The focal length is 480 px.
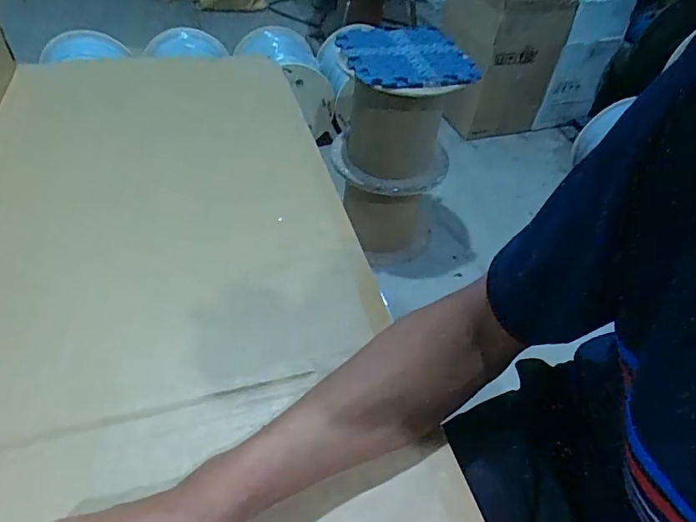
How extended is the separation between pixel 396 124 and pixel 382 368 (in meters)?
1.04

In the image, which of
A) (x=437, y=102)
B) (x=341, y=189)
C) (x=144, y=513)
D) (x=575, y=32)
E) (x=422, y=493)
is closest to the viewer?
(x=144, y=513)

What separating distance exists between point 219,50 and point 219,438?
5.430 ft

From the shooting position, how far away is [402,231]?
63.73 inches

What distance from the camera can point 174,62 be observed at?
2.546ft

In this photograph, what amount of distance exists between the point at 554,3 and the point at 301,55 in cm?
103.2

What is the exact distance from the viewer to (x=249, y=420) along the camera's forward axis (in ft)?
1.31

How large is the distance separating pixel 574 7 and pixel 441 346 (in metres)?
2.13

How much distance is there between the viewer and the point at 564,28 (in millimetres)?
2064

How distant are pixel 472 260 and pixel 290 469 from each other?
4.705 ft

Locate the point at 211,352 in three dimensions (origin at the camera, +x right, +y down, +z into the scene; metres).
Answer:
(-0.124, 0.083, 0.439)

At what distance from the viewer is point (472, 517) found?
34.7 centimetres

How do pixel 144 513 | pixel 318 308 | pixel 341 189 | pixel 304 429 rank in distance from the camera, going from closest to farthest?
pixel 144 513
pixel 304 429
pixel 318 308
pixel 341 189

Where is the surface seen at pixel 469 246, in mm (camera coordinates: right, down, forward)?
(433, -52, 1722)

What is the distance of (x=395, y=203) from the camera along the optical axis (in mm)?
1514

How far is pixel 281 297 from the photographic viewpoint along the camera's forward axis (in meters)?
0.49

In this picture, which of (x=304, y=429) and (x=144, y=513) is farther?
(x=304, y=429)

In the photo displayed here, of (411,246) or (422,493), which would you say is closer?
(422,493)

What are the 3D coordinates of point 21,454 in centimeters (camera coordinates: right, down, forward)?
(-24.9, 14.8, 36.9)

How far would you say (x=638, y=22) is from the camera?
6.673ft

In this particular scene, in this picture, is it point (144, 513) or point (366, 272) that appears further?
point (366, 272)

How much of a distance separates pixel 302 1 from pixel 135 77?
70.75 inches

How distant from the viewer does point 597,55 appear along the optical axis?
2.11m
